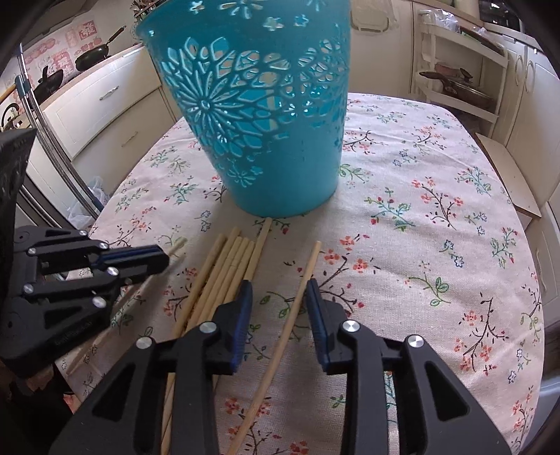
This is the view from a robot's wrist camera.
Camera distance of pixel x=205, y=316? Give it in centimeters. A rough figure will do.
It's 12 centimeters away.
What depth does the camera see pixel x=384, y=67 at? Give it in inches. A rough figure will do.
Looks like 26 inches.
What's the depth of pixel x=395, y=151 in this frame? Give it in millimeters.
Roughly 191 millimeters from the viewpoint.
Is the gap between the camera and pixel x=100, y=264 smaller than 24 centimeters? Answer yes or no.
yes
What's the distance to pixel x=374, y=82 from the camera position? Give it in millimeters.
I'd estimate 750 millimeters.
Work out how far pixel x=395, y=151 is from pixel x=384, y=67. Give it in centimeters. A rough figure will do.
That's roughly 89 centimeters.
